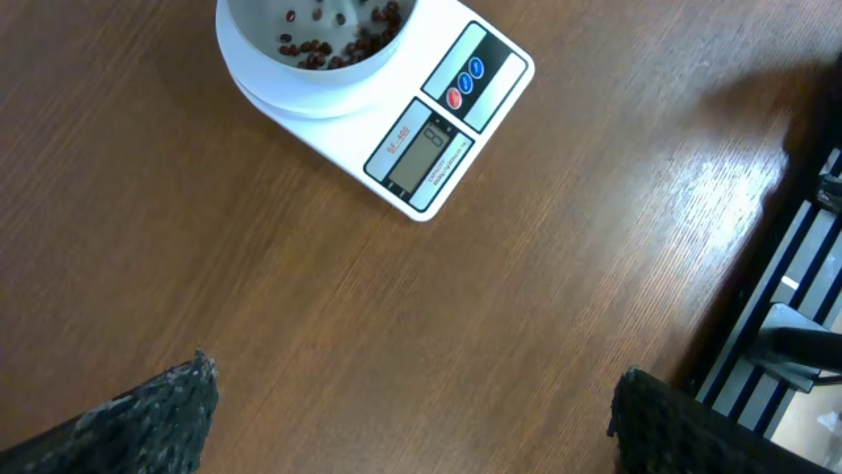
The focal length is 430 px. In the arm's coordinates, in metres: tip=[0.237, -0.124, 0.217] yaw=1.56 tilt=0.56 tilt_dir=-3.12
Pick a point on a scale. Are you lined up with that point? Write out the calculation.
Scale: pixel (401, 125)
Spot straight below the gripper: (426, 313)
Offset right in the image ≈ -0.018 m
Offset up in the image ≈ 0.137 m
Image right, in the arm's axes = (cos(yaw), sin(yaw)) = (cos(1.56), sin(1.56)) = (0.011, 1.000)
Image up, in the arm's axes = (-sin(yaw), cos(yaw)) = (-1.000, 0.011)
Move = offset right × image right + offset up × image up = -0.018 × (0.011, 1.000) + 0.137 × (-1.000, 0.011) = (-0.137, -0.016) m
Target = tip + move = (0.237, -0.124) + (-0.137, -0.016) = (0.100, -0.140) m
Distance to move = √((-0.137)² + (-0.016)²) = 0.138 m
Lined up (within 0.02 m)? 0.138 ≥ 0.02, so no
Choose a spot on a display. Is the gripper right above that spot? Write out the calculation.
Display: pixel (428, 145)
Spot straight below the gripper: (426, 313)
Offset right in the image ≈ 0.001 m
Offset up in the image ≈ 0.123 m
Image right, in the arm's axes = (cos(yaw), sin(yaw)) = (cos(1.56), sin(1.56)) = (0.011, 1.000)
Image up, in the arm's axes = (-sin(yaw), cos(yaw)) = (-1.000, 0.011)
Move = offset right × image right + offset up × image up = 0.001 × (0.011, 1.000) + 0.123 × (-1.000, 0.011) = (-0.123, 0.002) m
Target = tip + move = (0.237, -0.124) + (-0.123, 0.002) = (0.114, -0.122) m
Distance to move = √((-0.123)² + 0.002²) = 0.123 m
Lined up (within 0.02 m)? 0.123 ≥ 0.02, so no
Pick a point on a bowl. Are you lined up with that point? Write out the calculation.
Bowl: pixel (329, 30)
Spot straight below the gripper: (426, 313)
Offset right in the image ≈ -0.069 m
Offset up in the image ≈ 0.198 m
Image right, in the arm's axes = (cos(yaw), sin(yaw)) = (cos(1.56), sin(1.56)) = (0.011, 1.000)
Image up, in the arm's axes = (-sin(yaw), cos(yaw)) = (-1.000, 0.011)
Move = offset right × image right + offset up × image up = -0.069 × (0.011, 1.000) + 0.198 × (-1.000, 0.011) = (-0.199, -0.067) m
Target = tip + move = (0.237, -0.124) + (-0.199, -0.067) = (0.038, -0.191) m
Distance to move = √((-0.199)² + (-0.067)²) = 0.210 m
Lined up (within 0.02 m)? 0.210 ≥ 0.02, so no
